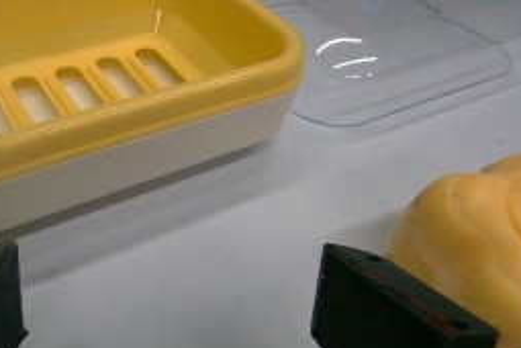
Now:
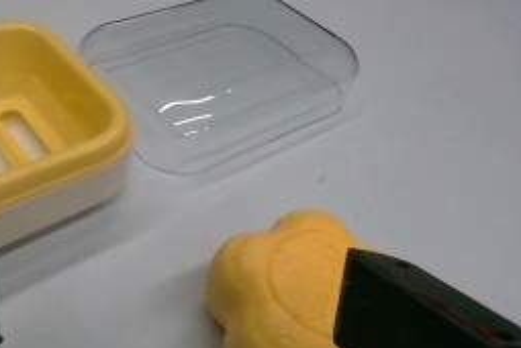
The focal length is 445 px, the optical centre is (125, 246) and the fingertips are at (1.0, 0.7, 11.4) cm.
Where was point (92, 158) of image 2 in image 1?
[253, 87]
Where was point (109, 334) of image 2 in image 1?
[275, 286]
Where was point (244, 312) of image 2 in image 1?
[479, 258]
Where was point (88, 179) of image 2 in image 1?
[247, 111]
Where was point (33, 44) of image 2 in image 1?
out of view
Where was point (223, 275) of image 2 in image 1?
[442, 216]
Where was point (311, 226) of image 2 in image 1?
out of view
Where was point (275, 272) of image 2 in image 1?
[519, 212]
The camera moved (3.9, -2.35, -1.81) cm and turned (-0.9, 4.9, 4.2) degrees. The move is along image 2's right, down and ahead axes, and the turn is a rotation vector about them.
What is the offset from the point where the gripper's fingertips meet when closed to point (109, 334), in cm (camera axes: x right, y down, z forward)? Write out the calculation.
Match in image 1: (275, 286)
Lens distortion: small
Corrected for the turn = (275, 286) rotated by (0.9, -4.9, -4.2) degrees = (236, 269)
Shift in x = 236 − 109 = 127 px
Pixels from centre = 236 − 125 = 111 px
Depth = (focal length × move right − pixels from centre × move ahead) ÷ shift = (445 × 3.9 − 111 × (-1.81)) ÷ 127 = (1735.5 − (-200.91)) ÷ 127 = 1936.41 ÷ 127 = 15.2 cm
Right of the camera = (x − centre x) × depth ÷ focal length = (109 − 125) × 15.2 ÷ 445 = -0.5 cm
Down from the camera = (y − centre y) × depth ÷ focal length = (334 − 246) × 15.2 ÷ 445 = 3.0 cm
From the fingertips = (right, down, depth) − fingertips = (-0.5, 3.0, 15.2) − (1.0, 0.7, 11.4) = (-1.5, 2.3, 3.8) cm
Between the fingers? no
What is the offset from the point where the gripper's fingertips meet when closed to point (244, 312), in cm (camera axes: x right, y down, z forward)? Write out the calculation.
Match in image 1: (479, 258)
Lens distortion: small
Corrected for the turn = (479, 258) rotated by (0.9, -4.9, -4.2) degrees = (420, 227)
Shift in x = 420 − 244 = 176 px
Pixels from centre = 420 − 125 = 295 px
Depth = (focal length × move right − pixels from centre × move ahead) ÷ shift = (445 × 3.9 − 295 × (-1.81)) ÷ 176 = (1735.5 − (-533.95)) ÷ 176 = 2269.45 ÷ 176 = 12.9 cm
Right of the camera = (x − centre x) × depth ÷ focal length = (244 − 125) × 12.9 ÷ 445 = 3.4 cm
Down from the camera = (y − centre y) × depth ÷ focal length = (312 − 246) × 12.9 ÷ 445 = 1.9 cm
From the fingertips = (right, down, depth) − fingertips = (3.4, 1.9, 12.9) − (1.0, 0.7, 11.4) = (2.4, 1.2, 1.5) cm
Between the fingers? maybe
